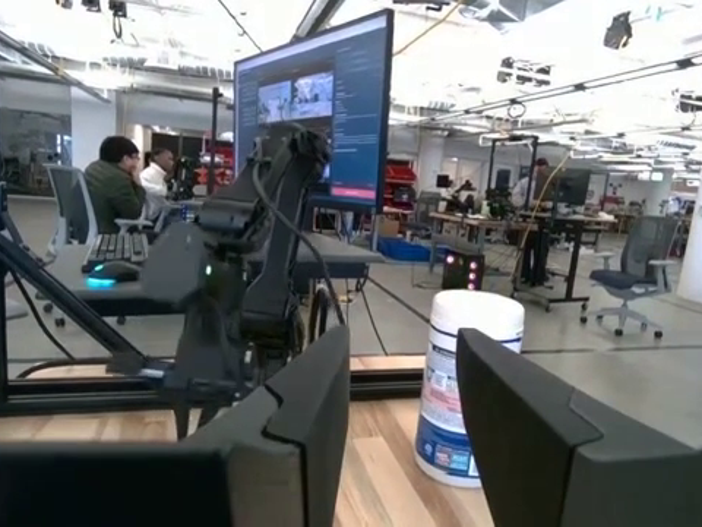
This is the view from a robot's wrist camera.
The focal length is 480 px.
Question: quick q: the spot at (144, 59) under 10 m from the cam? (Y/N)
Answer: Y

Question: Estimate the distance from the camera to the spot at (569, 172). Measure in meters. Digits only.
Answer: 4.96

Question: Between the spot at (664, 95) and the spot at (144, 59), what's the distance, in meters? Digits only.
Answer: 5.87

Question: Estimate the camera's range to the spot at (664, 95). Measure in meters. Digits only.
Answer: 5.45

Question: Checking: how far is the spot at (541, 107) from my camera right now, in meters? Digits only.
Answer: 5.59

Question: What's the camera depth reading for the spot at (480, 270), in meters? Digits only.
Answer: 5.15

